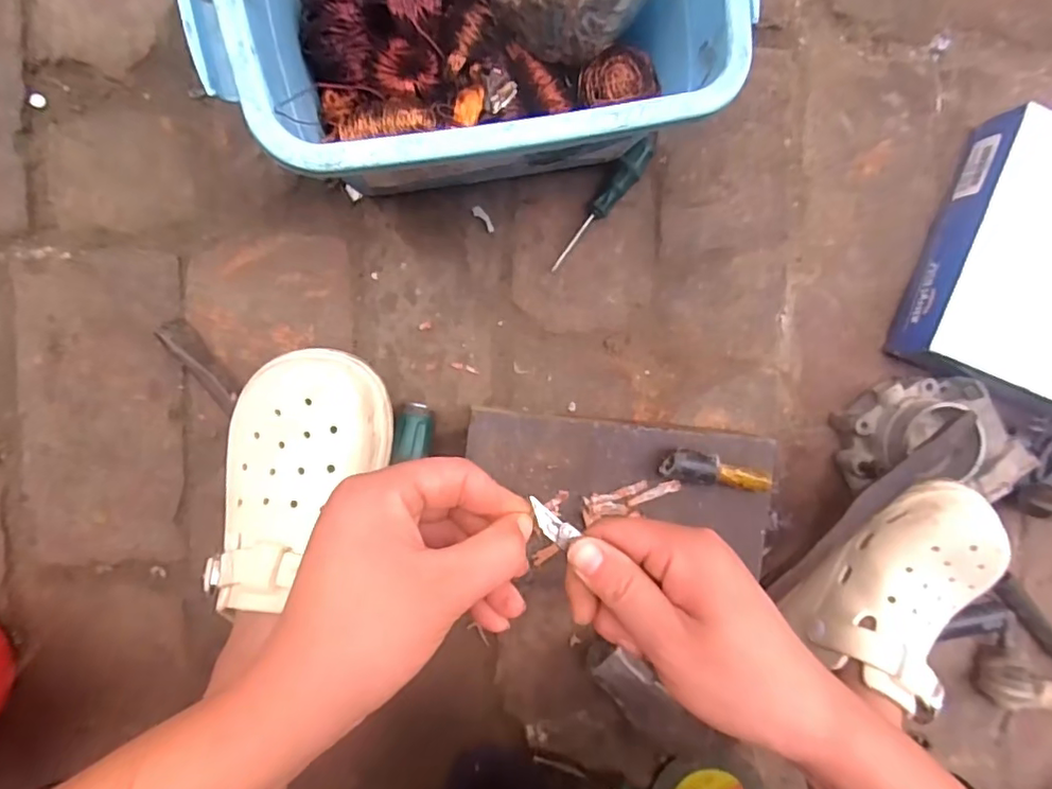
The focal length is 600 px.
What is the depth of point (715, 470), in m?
0.409
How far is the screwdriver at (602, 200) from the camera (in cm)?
46.3
